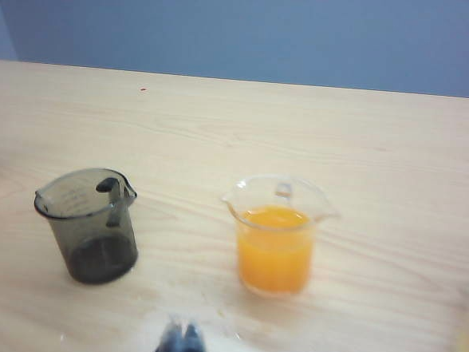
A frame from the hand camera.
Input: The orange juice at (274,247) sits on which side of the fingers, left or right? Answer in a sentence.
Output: Relative to the end effector, the orange juice at (274,247) falls on the right.
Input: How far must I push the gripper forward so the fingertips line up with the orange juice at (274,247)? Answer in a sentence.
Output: In the gripper's forward direction, the gap from the tips to the orange juice at (274,247) measures 108 millimeters.
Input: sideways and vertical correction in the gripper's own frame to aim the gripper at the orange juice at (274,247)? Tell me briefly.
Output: The gripper should go 41 millimeters right and 63 millimeters down.
